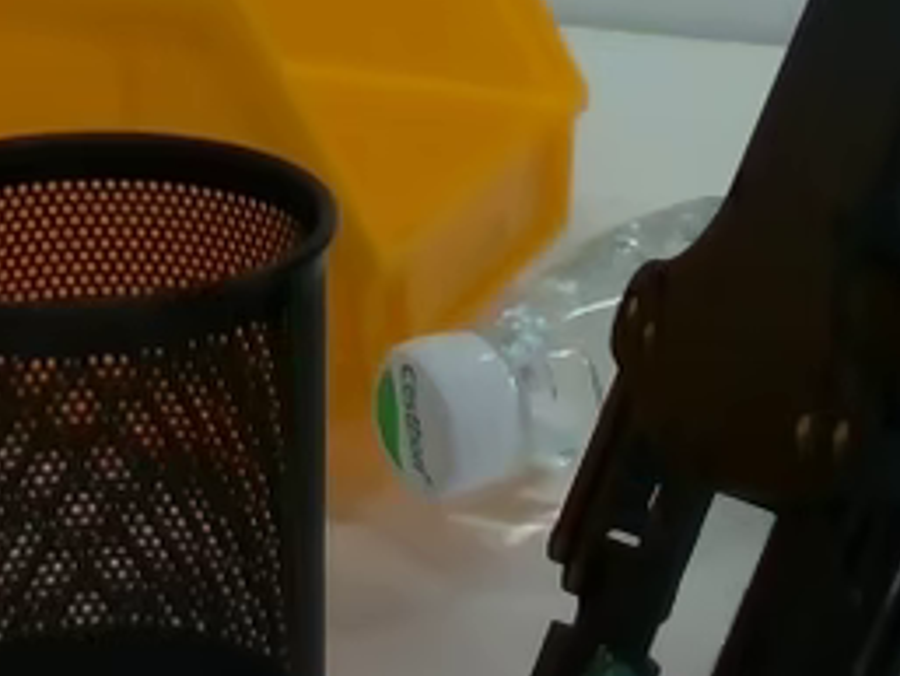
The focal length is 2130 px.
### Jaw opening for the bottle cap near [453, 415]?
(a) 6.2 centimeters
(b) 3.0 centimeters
(b) 3.0 centimeters

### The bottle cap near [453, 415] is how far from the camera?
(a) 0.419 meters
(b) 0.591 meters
(a) 0.419 meters

